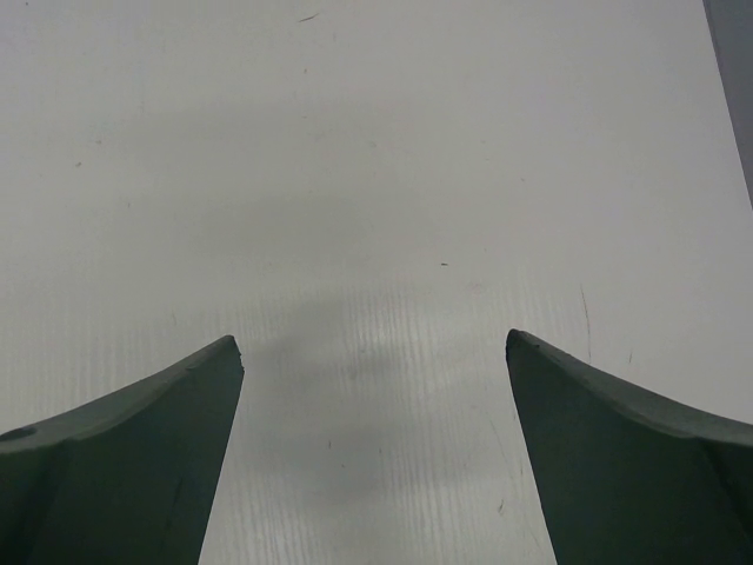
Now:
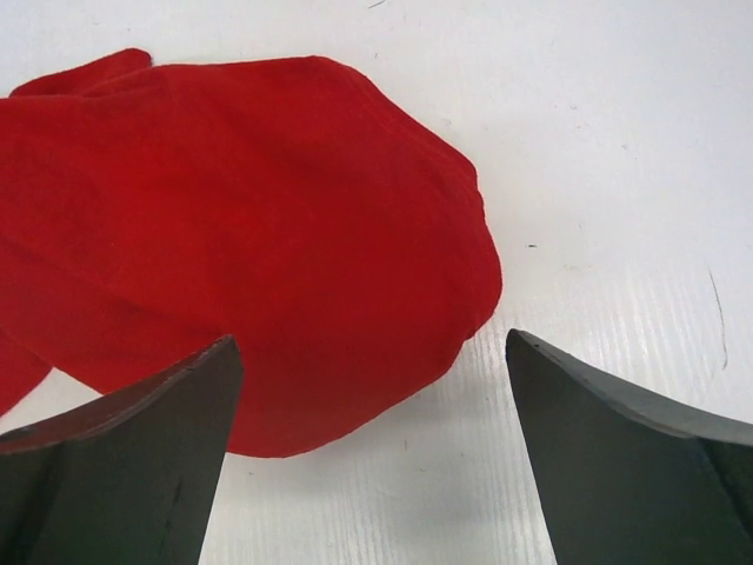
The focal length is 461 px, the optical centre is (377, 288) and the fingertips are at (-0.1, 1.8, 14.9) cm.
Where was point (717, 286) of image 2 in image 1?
[586, 304]
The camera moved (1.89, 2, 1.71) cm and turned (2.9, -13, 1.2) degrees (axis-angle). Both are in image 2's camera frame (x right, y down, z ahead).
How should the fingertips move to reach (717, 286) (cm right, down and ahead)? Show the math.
In image 1: (586, 304)
Lens distortion: small
Without the rotation = (586, 304) rotated by (-2.9, 13, -1.2) degrees = (731, 325)
Shift in y = 325 - 286 = 39 px
Pixels from centre = 325 - 288 = 37 px
Depth = (focal length * move down - pixels from centre * move ahead) / shift = (461 * 2 - 37 * 1.71) / 39 = (922 - 63.27) / 39 = 858.73 / 39 = 22.0 cm
Right of the camera: about 16.4 cm
Down from the camera: about -0.1 cm
From the fingertips = (right, down, depth) - fingertips = (16.4, -0.1, 22.0) - (-0.1, 1.8, 14.9) = (16.5, -1.9, 7.1) cm
If I closed now, would that point be between the fingertips? no
